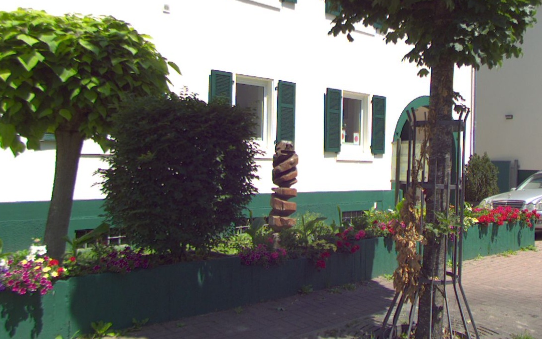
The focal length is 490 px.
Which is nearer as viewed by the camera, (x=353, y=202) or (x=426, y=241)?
(x=426, y=241)

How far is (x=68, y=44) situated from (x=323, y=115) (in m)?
7.67

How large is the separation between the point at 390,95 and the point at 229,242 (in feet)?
24.1

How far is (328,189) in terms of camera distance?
12.3 metres

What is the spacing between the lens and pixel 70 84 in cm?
526

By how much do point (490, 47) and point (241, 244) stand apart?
556 centimetres

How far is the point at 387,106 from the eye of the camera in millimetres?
13633

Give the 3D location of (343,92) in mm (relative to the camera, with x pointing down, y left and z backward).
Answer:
(-1908, -1871, -12683)

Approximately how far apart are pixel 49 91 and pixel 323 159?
7829 mm

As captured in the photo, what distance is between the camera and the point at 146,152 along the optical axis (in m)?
3.75

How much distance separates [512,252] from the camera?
7.70 m

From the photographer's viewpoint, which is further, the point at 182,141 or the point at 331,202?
the point at 331,202

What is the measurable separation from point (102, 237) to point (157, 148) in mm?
856

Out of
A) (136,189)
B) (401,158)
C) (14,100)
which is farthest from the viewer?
(401,158)

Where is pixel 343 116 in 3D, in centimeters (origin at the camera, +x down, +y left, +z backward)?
(-156, -224, -1514)

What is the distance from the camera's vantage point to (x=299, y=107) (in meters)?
11.7

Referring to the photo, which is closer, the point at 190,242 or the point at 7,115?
the point at 7,115

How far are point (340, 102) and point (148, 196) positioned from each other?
9075 millimetres

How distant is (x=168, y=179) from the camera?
13.2 feet

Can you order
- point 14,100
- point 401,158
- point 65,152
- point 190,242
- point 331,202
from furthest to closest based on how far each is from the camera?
1. point 331,202
2. point 401,158
3. point 190,242
4. point 65,152
5. point 14,100

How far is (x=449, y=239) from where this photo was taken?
6726 millimetres

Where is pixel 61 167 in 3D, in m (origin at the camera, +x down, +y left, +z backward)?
(-0.02, 2.42, -5.81)

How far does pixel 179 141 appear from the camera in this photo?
13.1 feet
